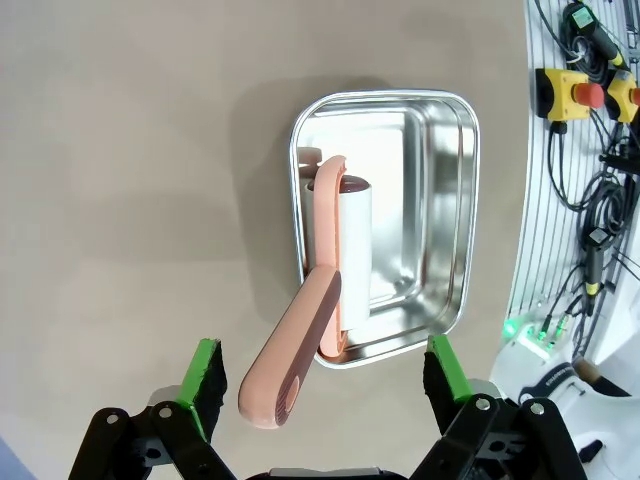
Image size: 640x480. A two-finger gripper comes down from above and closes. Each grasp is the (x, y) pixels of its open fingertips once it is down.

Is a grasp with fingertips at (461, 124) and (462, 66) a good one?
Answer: No

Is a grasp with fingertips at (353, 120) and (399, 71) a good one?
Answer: No

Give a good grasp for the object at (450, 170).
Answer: [[264, 191], [377, 189]]

